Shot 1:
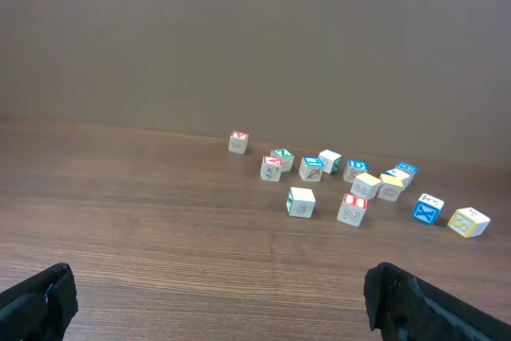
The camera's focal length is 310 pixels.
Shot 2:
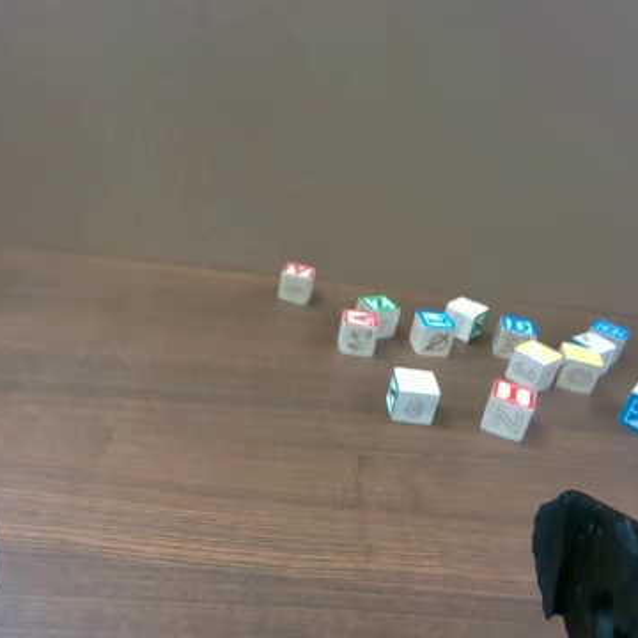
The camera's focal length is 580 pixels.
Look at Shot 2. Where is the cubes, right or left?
right

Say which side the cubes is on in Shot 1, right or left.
right

